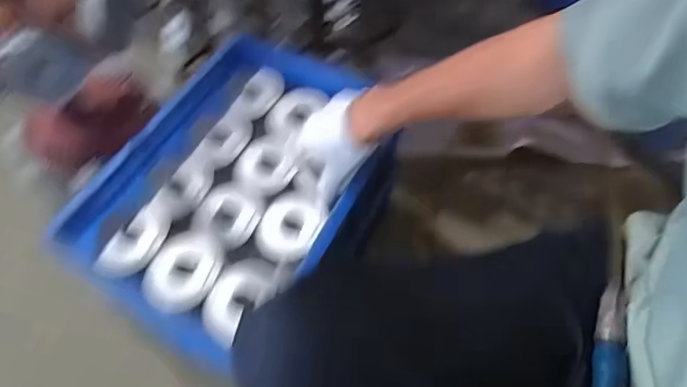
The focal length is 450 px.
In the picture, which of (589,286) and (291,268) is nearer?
(589,286)

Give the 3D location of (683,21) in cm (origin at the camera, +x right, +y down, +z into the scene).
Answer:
(20.0, -10.1, 26.2)

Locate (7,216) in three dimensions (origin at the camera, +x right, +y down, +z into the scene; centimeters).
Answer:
(-59.0, 3.9, 78.2)

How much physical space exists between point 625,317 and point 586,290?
0.062 metres

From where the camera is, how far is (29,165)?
749 mm

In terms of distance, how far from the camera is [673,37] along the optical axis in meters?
0.273

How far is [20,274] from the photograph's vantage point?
2.631 feet

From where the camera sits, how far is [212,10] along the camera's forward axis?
0.810m

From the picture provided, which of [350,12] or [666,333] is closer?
[666,333]

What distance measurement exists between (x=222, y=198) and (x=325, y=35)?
490 mm

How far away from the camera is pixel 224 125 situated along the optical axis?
650 millimetres

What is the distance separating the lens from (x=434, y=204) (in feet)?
2.821

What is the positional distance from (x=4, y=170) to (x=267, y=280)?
1.829 feet

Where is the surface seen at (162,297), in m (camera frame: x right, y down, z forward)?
(-0.213, 0.122, 0.522)

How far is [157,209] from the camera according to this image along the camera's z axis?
1.881ft

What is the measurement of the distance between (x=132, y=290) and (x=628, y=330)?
501 millimetres

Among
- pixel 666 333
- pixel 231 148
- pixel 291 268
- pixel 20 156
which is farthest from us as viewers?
pixel 20 156

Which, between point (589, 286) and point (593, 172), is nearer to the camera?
point (589, 286)

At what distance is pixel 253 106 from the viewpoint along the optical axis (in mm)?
658

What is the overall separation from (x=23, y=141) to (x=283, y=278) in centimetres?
51.7

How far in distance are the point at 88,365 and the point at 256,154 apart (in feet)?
1.787

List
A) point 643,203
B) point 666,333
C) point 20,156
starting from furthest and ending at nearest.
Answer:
point 643,203 → point 20,156 → point 666,333

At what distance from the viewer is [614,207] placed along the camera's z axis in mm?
833
